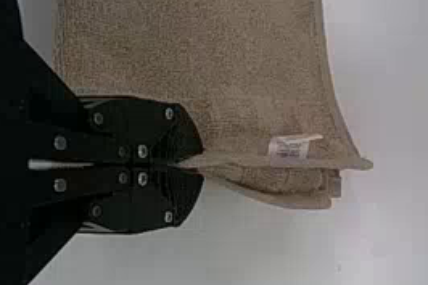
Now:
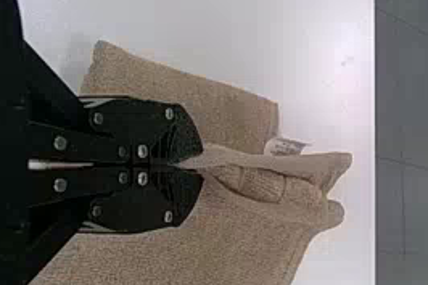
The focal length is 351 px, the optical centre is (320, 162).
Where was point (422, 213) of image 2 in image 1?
out of view
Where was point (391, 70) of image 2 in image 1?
out of view
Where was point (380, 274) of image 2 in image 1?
hidden
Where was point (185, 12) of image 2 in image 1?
out of view
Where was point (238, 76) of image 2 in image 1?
out of view
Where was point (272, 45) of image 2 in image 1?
out of view
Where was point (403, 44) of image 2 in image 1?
out of view
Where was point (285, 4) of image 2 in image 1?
out of view
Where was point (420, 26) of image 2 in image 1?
out of view
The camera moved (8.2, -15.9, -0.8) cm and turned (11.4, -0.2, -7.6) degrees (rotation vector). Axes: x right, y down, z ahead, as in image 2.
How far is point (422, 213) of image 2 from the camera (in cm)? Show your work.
Match in image 1: out of view, so can't triangulate
Depth ≈ 157.3 cm
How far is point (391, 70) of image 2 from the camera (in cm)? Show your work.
Match in image 1: out of view, so can't triangulate
Depth ≈ 169.4 cm
